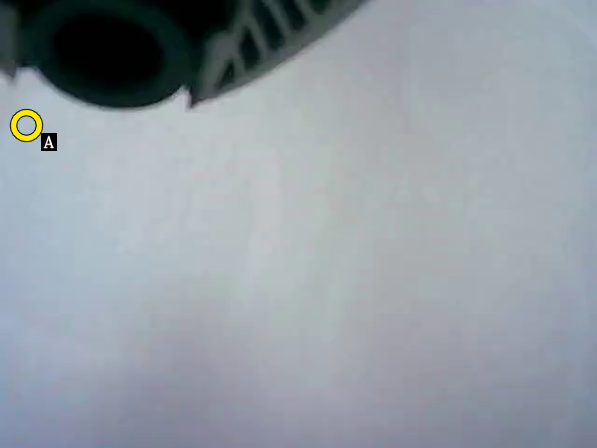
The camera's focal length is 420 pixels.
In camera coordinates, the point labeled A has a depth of 0.20 m.
